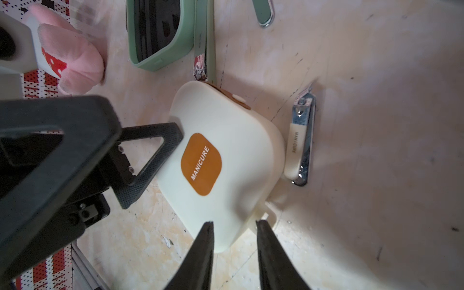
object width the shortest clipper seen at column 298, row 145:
0.014 m.
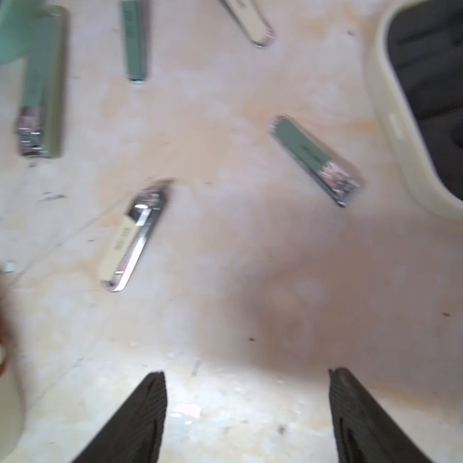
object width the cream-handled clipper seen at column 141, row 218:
0.017 m.
